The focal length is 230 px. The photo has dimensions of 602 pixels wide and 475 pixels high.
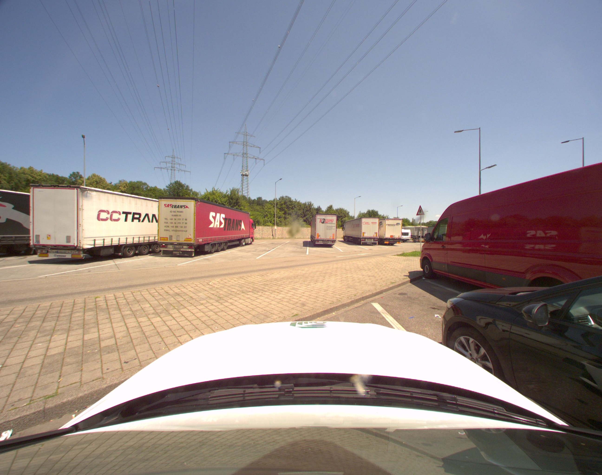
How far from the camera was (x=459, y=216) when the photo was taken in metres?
6.30

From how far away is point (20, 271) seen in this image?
988 cm

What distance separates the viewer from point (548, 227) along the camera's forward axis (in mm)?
3710

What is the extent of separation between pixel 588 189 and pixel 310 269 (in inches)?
293

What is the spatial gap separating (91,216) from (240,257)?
8233 millimetres

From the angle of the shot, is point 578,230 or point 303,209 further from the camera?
point 303,209

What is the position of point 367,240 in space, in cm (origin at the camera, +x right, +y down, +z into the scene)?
(888, 63, 3211)

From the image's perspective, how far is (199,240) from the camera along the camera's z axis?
15.7 metres

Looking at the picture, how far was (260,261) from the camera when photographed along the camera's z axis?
541 inches

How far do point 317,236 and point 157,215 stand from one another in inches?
632

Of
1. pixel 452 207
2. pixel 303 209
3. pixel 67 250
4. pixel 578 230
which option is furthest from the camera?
pixel 303 209

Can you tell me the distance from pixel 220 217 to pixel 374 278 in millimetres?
15489

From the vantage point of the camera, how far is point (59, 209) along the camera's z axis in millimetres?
11410

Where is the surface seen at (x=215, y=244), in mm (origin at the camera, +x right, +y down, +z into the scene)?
(-7408, 711, 18657)

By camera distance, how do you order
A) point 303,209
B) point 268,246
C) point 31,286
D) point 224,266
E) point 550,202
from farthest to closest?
point 303,209 → point 268,246 → point 224,266 → point 31,286 → point 550,202

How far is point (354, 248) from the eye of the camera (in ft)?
89.0

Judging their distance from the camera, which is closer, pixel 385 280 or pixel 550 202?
pixel 550 202

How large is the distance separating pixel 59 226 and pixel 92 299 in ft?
34.3

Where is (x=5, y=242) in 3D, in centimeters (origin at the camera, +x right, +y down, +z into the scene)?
(-1772, 34, 1331)

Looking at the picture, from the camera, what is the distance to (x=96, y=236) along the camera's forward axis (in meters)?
12.3

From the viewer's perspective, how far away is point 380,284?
21.5ft

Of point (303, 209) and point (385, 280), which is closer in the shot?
point (385, 280)

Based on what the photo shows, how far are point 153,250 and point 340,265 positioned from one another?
14591mm
